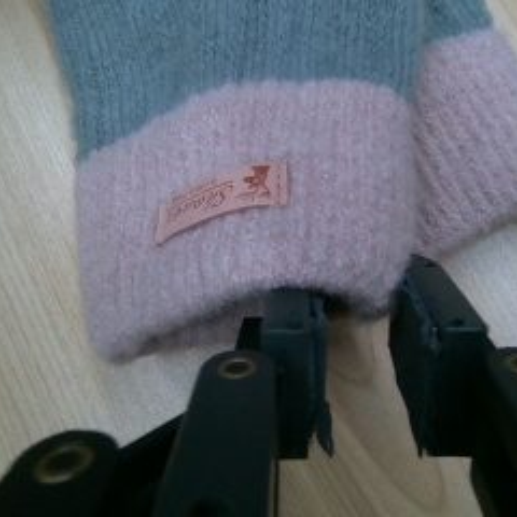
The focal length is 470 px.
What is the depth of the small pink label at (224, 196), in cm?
10.0
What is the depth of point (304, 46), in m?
0.122
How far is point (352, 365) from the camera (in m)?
0.125
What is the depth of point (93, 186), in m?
0.114
